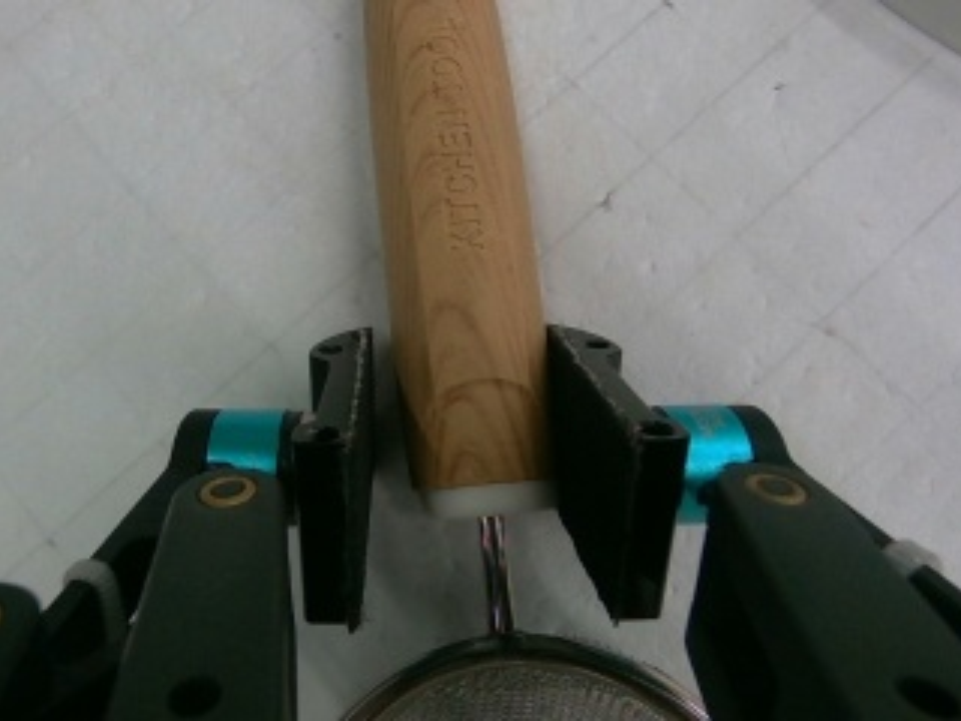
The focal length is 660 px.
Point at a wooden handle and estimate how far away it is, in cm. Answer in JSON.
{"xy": [466, 322], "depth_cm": 8.2}
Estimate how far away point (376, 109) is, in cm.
10.5
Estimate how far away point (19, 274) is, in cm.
11.5
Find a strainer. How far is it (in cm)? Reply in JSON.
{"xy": [503, 677], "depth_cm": 8.2}
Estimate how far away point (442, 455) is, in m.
0.08
